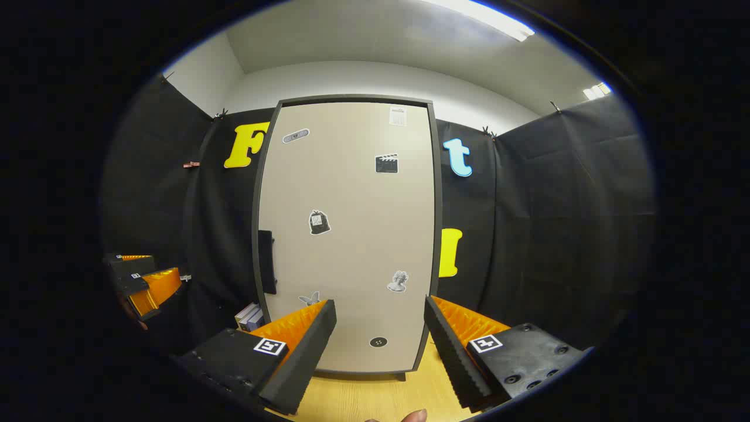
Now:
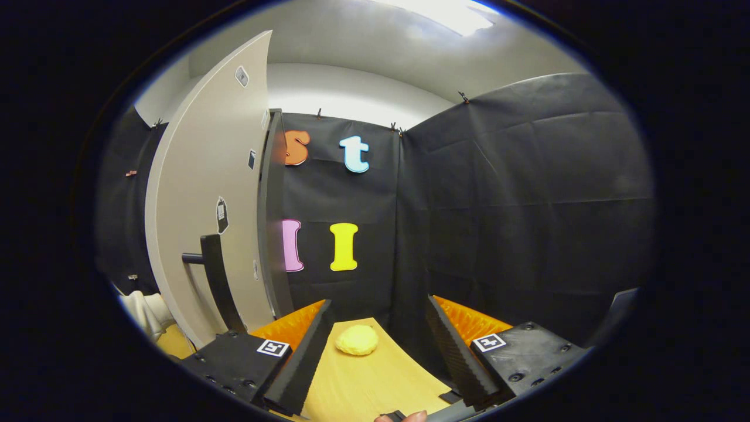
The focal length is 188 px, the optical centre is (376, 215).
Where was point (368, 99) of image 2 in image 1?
[454, 102]
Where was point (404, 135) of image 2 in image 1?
[497, 140]
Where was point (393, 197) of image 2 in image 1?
[492, 203]
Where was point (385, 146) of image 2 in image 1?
[482, 151]
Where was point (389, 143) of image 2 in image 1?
[485, 148]
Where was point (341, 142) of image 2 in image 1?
[444, 144]
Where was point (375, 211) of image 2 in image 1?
[477, 217]
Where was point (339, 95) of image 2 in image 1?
[427, 96]
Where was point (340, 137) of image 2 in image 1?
[442, 139]
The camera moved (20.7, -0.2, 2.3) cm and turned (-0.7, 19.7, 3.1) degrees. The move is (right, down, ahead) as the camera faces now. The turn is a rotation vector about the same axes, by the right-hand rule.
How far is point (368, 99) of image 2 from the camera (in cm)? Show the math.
In image 1: (454, 102)
Lens distortion: too large to triangulate
Estimated depth ~ 124.8 cm
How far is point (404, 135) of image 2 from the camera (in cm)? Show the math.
In image 1: (497, 140)
Lens distortion: too large to triangulate
Estimated depth ~ 105.0 cm
